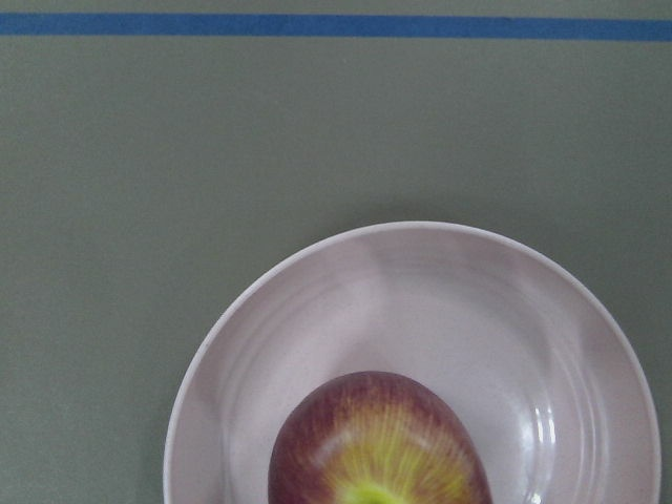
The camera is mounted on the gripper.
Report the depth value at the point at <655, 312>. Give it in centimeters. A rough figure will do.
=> 23 centimeters.
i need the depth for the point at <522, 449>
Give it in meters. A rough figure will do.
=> 0.22 meters.
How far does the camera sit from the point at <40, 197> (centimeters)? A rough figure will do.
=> 22 centimeters.
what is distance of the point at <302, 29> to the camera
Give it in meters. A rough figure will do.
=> 0.22 meters.
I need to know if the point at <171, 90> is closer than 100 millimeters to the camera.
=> No.
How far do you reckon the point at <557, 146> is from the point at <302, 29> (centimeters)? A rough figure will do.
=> 13 centimeters.
